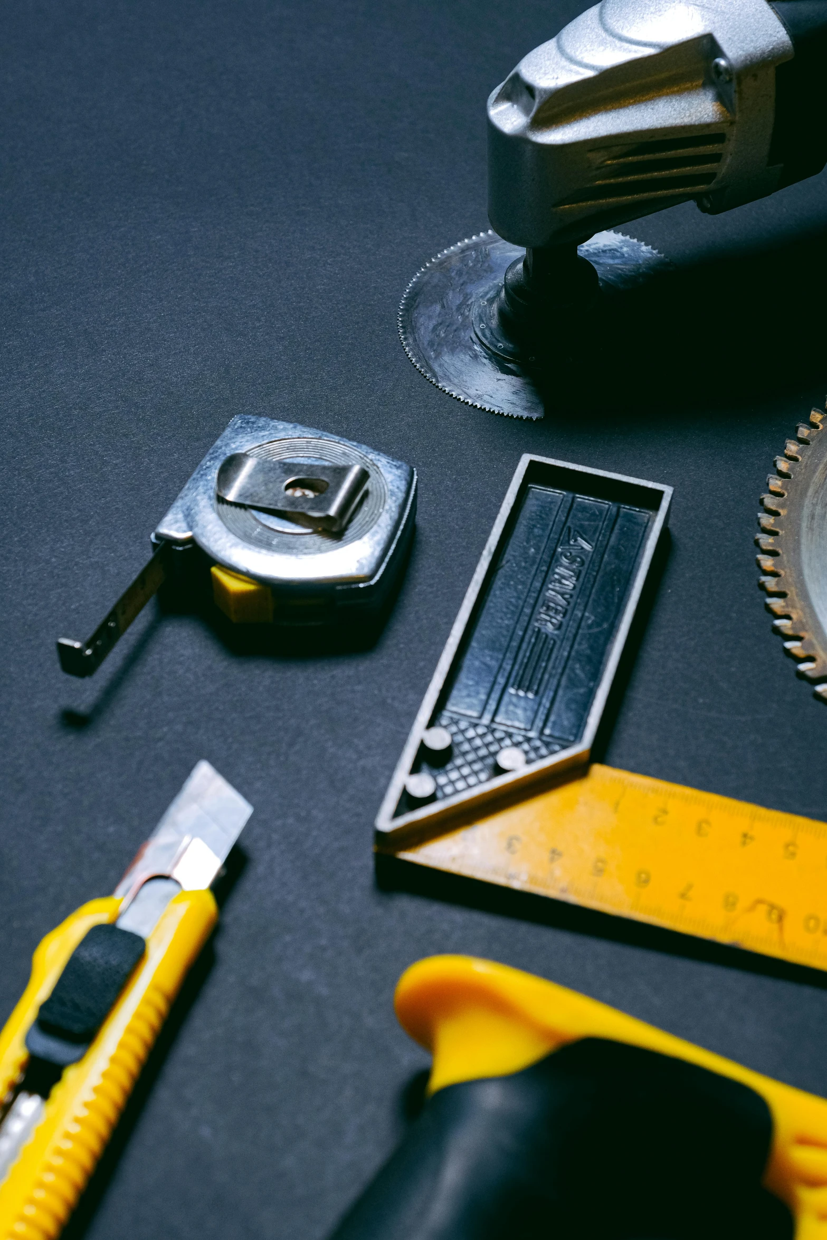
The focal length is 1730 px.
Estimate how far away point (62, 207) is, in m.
0.550
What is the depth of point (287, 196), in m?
0.553
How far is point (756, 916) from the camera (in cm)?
40.3
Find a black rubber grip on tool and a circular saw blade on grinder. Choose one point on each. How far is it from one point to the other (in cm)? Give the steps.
Black rubber grip on tool: pixel (84, 993), depth ≈ 37.6 cm
Circular saw blade on grinder: pixel (477, 282), depth ≈ 52.7 cm
Difference across the image ≈ 20.5 cm
Depth difference = 52.7 - 37.6 = 15.1 cm
Straight-line distance = √(difference across the image² + depth difference²) = √(20.5² + 15.1²) = 25.5 cm
